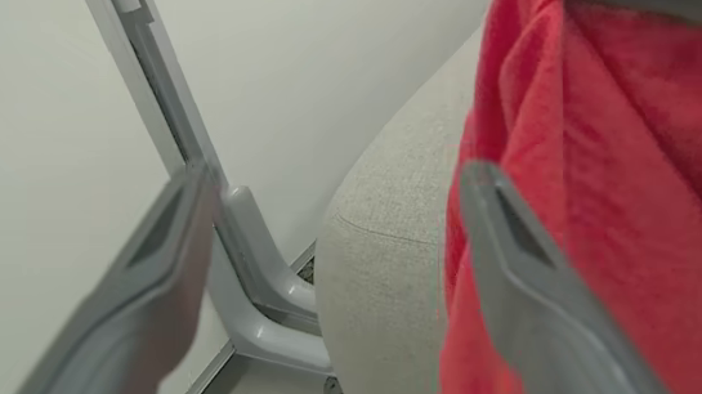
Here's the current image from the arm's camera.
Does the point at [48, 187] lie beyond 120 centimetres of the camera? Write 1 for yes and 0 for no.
0
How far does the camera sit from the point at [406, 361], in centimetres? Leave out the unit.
47.9
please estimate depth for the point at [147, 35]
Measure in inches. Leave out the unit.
25.9
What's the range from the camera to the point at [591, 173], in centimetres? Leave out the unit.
13.9
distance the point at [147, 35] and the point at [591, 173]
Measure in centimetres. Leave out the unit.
60.9
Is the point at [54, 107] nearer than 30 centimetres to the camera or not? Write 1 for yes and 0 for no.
0
